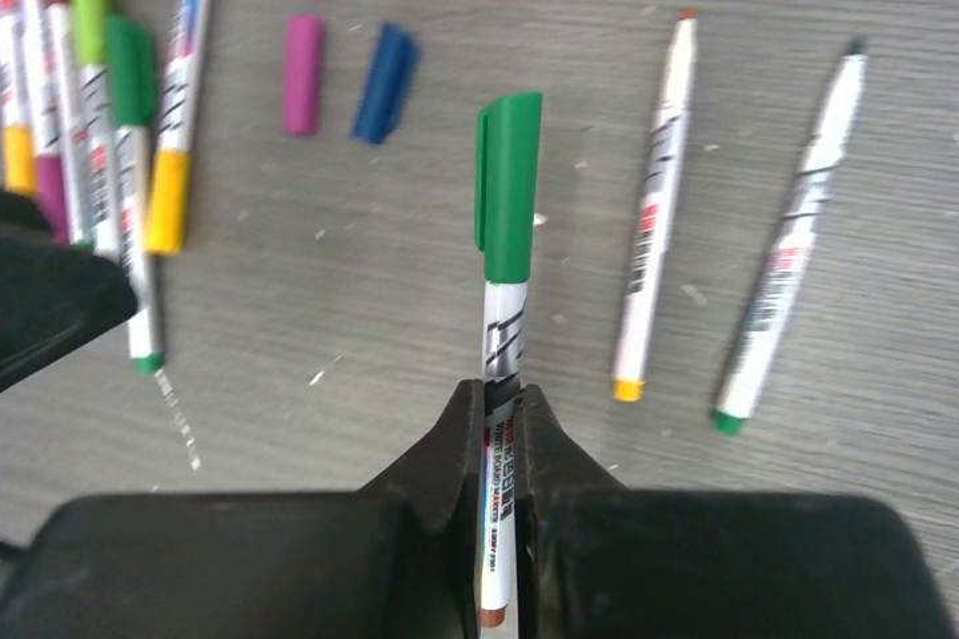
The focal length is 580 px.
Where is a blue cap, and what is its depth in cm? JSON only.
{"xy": [397, 52], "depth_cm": 20.1}
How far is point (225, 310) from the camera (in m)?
0.24
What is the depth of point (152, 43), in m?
0.23
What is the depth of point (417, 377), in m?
0.23
